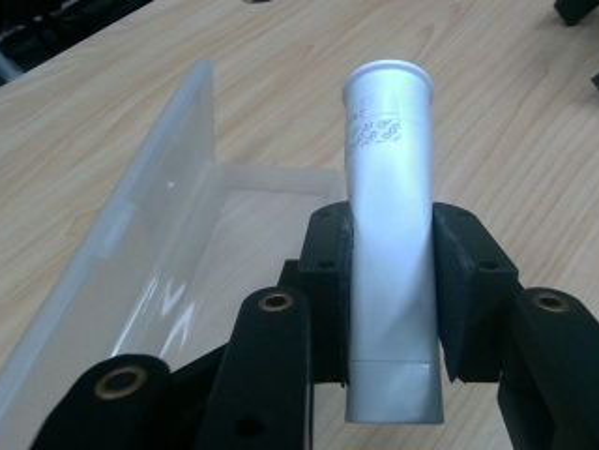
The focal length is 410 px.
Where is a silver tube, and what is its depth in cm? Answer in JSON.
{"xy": [390, 214], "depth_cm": 9.8}
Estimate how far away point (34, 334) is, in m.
0.105
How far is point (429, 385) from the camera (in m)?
0.086
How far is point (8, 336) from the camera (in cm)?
20.5
